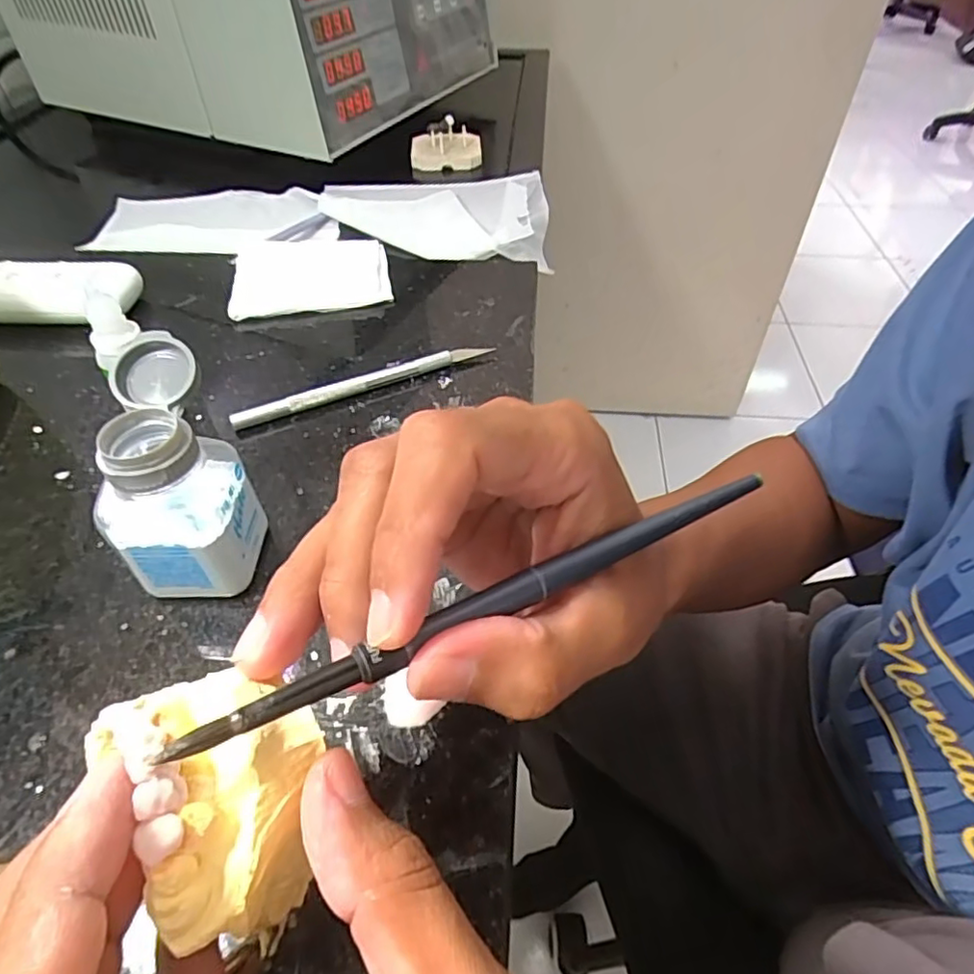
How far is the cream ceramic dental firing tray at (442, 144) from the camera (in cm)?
59.0
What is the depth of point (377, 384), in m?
0.312
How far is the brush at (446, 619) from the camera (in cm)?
14.7
